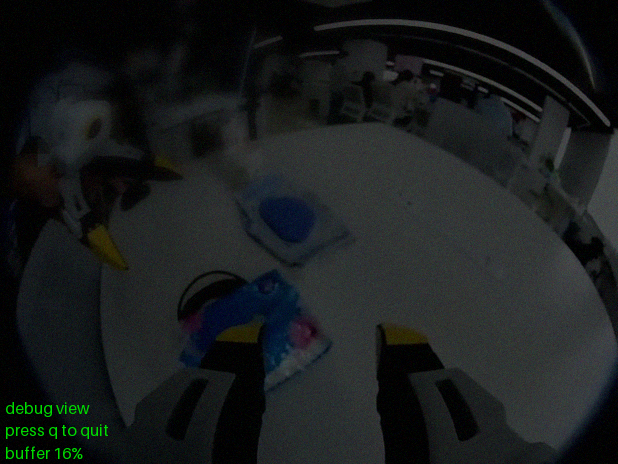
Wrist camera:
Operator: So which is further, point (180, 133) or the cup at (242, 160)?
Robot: Point (180, 133).
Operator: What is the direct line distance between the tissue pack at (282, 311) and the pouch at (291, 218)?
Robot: Roughly 174 millimeters.
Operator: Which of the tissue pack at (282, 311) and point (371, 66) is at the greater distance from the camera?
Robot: Point (371, 66) lies farther out.
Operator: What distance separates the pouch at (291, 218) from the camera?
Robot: The depth is 312 millimeters.
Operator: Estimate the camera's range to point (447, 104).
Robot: It's roughly 778 millimeters from the lens.
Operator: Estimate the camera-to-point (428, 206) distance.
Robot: The camera is 385 millimeters from point (428, 206).
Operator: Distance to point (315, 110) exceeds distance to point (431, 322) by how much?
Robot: 3777 millimeters farther.
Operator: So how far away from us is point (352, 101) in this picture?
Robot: Somewhere near 2394 millimeters.
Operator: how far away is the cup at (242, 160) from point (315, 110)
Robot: That's roughly 4520 millimeters.
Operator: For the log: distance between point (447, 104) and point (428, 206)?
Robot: It comes to 892 millimeters.
